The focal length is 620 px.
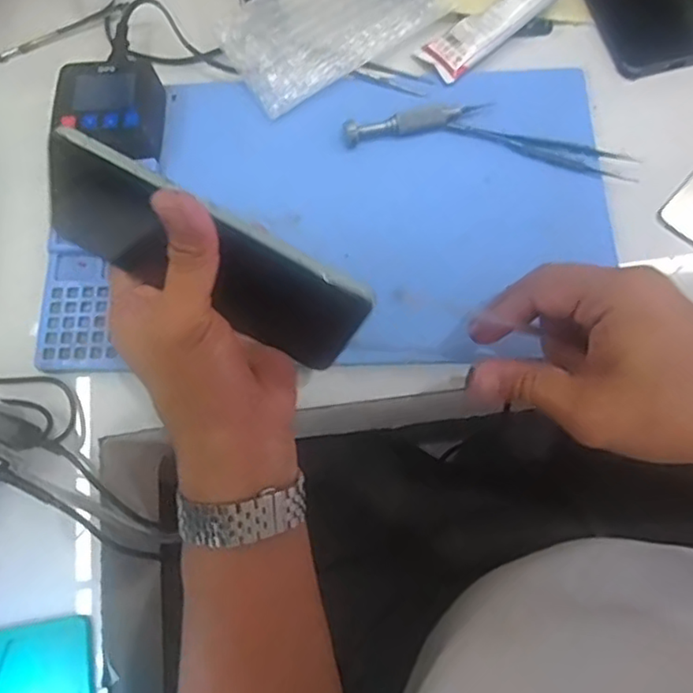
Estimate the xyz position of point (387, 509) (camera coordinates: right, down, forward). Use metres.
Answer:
(0.035, 0.141, 0.556)

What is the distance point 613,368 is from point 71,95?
393 mm

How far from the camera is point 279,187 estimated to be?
0.43m

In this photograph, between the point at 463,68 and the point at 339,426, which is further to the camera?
the point at 339,426

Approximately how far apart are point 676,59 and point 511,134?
15.5 cm

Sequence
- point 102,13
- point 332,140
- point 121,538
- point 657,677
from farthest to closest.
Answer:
point 102,13
point 332,140
point 121,538
point 657,677

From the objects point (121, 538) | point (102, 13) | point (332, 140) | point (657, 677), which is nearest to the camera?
point (657, 677)

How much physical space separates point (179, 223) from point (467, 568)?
42.3 centimetres

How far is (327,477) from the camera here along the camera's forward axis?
21.67 inches

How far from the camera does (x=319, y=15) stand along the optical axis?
0.45 m

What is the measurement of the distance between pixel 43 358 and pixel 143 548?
136 mm

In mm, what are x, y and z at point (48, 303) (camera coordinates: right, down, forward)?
(-198, -29, 405)

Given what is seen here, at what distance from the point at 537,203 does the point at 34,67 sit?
15.89 inches

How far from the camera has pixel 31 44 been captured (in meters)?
0.48

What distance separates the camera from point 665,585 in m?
0.36

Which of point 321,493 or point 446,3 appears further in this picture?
point 321,493

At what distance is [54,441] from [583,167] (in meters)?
0.39

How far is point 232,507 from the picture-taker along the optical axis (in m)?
0.29

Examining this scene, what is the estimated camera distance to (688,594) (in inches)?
13.82

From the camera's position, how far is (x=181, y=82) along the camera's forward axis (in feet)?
1.50

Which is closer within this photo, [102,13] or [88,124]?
[88,124]

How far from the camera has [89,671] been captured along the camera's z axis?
0.36 metres

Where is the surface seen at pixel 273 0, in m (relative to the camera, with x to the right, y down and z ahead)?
(-0.056, -0.263, 0.453)
